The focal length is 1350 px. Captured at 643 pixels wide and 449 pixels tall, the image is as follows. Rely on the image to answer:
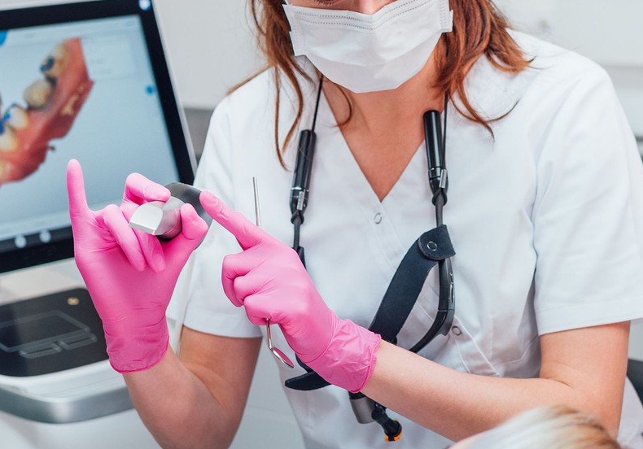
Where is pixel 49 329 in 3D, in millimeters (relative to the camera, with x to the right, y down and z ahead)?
(-358, 139, 1761)

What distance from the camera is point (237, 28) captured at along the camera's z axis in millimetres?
2434

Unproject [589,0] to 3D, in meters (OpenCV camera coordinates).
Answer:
(0.40, -0.34, 2.08)

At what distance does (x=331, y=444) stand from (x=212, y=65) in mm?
1149

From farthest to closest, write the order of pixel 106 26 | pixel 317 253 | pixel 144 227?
pixel 106 26 → pixel 317 253 → pixel 144 227

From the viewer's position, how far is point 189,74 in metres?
2.52

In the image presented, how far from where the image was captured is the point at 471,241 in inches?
55.3

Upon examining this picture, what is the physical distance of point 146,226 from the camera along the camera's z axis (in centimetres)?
124

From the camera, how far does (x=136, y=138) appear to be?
184 centimetres

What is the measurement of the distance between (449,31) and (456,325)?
0.30 meters

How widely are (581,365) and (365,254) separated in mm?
253

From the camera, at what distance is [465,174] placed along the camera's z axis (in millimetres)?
1410

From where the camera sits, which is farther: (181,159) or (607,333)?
(181,159)

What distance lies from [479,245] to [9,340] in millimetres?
657

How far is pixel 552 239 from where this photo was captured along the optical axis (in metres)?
1.38

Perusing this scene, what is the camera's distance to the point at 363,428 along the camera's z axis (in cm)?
147

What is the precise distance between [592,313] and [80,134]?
0.77 meters

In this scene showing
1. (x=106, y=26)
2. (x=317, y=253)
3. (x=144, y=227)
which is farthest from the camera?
(x=106, y=26)

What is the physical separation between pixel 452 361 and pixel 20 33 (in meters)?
0.75

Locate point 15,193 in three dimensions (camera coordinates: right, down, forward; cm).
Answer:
(-40, -4, 176)

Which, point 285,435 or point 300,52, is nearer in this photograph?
point 300,52

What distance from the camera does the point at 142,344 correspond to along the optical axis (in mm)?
1365
